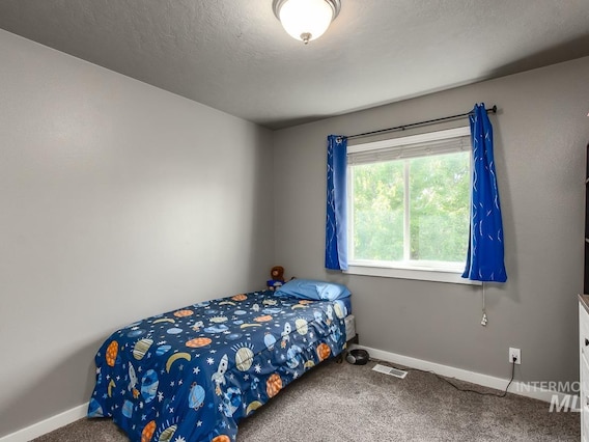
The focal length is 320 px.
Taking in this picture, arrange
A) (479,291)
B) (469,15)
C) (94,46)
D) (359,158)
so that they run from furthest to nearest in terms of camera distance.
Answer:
1. (359,158)
2. (479,291)
3. (94,46)
4. (469,15)

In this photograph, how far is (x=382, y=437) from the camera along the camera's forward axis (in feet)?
6.31

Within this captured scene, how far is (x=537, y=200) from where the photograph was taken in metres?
2.30

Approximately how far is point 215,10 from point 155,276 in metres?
1.98

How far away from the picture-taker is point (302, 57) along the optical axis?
2189 millimetres

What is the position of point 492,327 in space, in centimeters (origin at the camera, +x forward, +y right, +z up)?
(249, 157, -84)

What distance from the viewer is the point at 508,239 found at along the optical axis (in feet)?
7.93

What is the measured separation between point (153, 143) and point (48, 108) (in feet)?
2.34

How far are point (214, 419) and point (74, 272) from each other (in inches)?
54.5

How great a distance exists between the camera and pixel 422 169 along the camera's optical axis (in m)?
2.90

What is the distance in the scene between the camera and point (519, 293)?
238 cm

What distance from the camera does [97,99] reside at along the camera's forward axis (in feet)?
7.73

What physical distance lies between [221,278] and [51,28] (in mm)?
2270

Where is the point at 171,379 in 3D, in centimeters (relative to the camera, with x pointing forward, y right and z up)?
(182, -68, -88)

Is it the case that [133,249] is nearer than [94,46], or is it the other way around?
[94,46]

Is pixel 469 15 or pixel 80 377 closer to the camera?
pixel 469 15

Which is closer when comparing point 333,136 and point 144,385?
point 144,385

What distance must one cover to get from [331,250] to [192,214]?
140 centimetres

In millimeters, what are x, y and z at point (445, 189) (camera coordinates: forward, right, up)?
(2775, 1331, 279)

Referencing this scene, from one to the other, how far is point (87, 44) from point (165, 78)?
55 cm

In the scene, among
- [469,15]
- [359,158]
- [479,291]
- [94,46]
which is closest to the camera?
[469,15]

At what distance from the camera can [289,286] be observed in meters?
3.29

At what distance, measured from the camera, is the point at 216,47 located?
6.79 feet
